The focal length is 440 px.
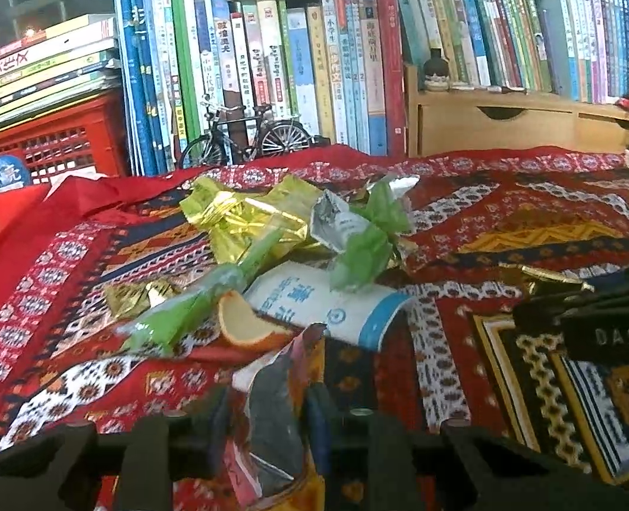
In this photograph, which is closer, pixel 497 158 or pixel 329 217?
pixel 329 217

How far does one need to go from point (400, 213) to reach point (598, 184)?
0.334m

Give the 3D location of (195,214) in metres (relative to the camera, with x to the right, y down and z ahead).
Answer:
(-0.096, -0.034, 0.352)

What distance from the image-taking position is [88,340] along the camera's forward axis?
29.0cm

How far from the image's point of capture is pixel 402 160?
1.788 ft

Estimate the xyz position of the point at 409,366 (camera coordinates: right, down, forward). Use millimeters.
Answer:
(58, 66, 259)

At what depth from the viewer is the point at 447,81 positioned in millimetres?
525

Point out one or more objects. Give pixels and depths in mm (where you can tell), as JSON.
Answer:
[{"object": "crumpled snack wrapper", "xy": [274, 423]}, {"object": "orange peel", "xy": [244, 322], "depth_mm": 285}, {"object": "red crate", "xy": [60, 141], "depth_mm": 482}, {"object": "model bicycle", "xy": [244, 135], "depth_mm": 550}]

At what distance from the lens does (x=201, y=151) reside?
0.537 meters

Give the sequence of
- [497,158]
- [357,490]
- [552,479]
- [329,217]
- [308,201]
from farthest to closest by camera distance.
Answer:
[497,158]
[308,201]
[329,217]
[357,490]
[552,479]

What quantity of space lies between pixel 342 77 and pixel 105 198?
32.9 centimetres

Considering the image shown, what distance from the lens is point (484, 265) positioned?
0.349m

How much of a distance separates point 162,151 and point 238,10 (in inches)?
8.01

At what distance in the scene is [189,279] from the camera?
344 millimetres

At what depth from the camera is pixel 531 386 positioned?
238 mm

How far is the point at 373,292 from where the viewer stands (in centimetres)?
28.8

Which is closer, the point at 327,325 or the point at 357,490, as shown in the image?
the point at 357,490

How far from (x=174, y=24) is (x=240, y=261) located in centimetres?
34.1
